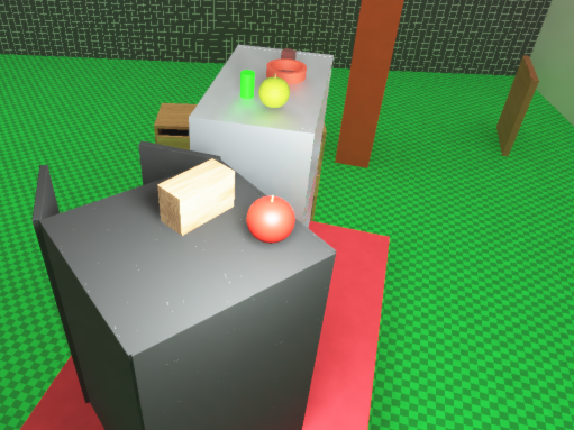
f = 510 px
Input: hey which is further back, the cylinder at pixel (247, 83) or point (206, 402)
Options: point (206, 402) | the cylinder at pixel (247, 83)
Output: the cylinder at pixel (247, 83)
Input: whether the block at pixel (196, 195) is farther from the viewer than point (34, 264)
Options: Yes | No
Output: No
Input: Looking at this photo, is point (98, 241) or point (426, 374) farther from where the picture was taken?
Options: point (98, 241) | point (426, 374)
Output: point (426, 374)
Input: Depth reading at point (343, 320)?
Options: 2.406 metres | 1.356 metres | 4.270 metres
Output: 1.356 metres
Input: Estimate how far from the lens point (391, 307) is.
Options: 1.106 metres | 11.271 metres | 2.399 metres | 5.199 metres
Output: 2.399 metres
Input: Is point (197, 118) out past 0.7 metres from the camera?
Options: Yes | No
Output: Yes
